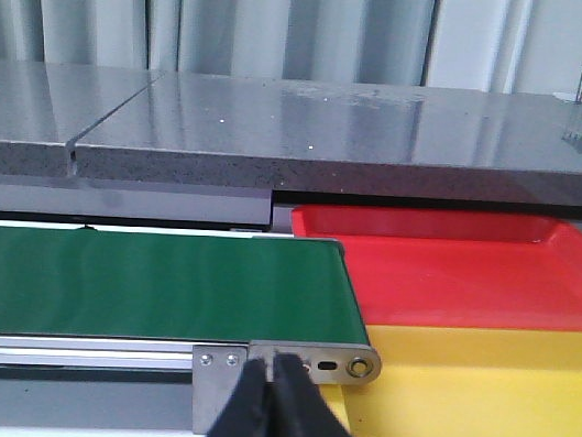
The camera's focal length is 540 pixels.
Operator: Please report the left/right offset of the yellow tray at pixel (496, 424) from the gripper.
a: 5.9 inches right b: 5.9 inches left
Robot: a: 5.9 inches right
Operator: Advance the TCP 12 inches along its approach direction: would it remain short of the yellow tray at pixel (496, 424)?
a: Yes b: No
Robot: b: No
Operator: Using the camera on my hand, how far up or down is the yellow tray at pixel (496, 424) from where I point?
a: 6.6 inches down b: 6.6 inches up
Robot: a: 6.6 inches down
